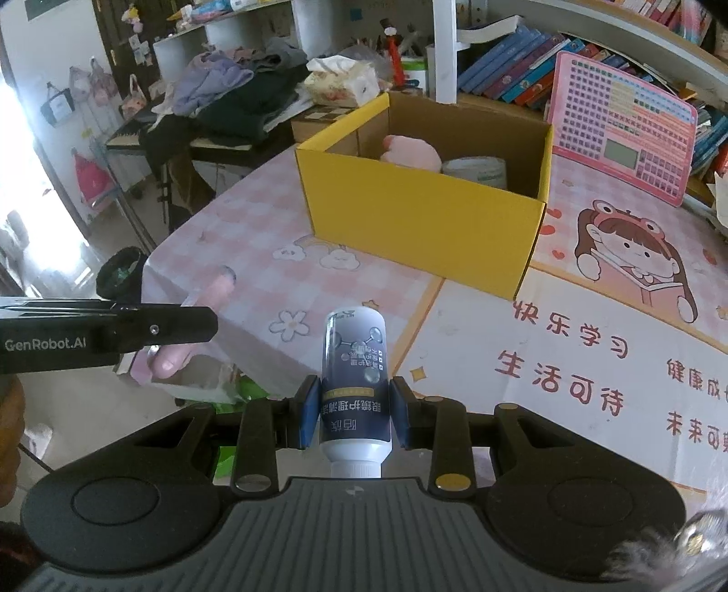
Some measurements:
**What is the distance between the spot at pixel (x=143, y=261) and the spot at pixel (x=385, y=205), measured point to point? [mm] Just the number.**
1187

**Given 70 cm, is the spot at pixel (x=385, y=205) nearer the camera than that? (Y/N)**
Y

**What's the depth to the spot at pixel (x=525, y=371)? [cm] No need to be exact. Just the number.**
26

